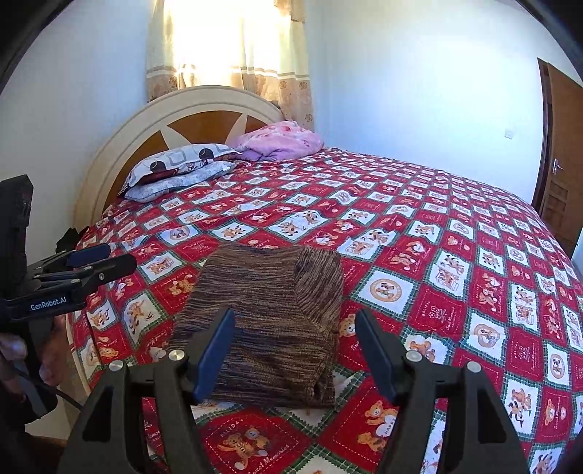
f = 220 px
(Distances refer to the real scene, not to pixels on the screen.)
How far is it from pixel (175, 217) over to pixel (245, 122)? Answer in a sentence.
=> The straight-line distance between pixel (175, 217) and pixel (245, 122) is 1152 millimetres.
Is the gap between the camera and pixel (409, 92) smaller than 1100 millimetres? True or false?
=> False
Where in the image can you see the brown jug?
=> I'd need a view that shows the brown jug, and this one doesn't.
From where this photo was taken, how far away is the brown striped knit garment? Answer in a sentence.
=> The image puts the brown striped knit garment at a depth of 244 millimetres.
